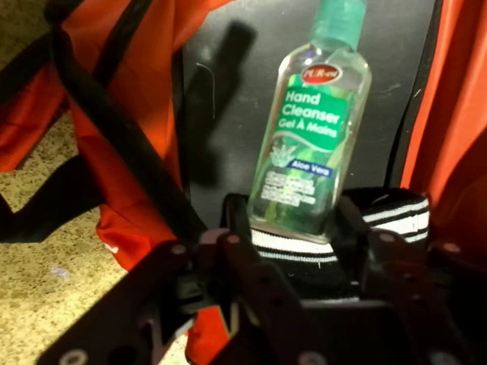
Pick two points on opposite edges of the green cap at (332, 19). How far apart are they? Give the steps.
Physical size ≈ 2.0 cm
Opposite edges: (314, 16), (362, 25)
Size in pixels = √((362 − 314)² + (25 − 16)²) = 49 px
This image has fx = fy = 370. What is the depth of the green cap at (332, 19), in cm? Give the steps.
Distance = focal length × physical size / size in pixels = 370 × 2.0 / 49 = 15.1 cm
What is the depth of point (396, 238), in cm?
12.9
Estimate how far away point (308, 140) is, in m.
0.148
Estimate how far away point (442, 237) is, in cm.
36.9
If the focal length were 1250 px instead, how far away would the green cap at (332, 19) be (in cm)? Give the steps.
Distance = focal length × physical size / size in pixels = 1250 × 2.0 / 49 = 51.0 cm
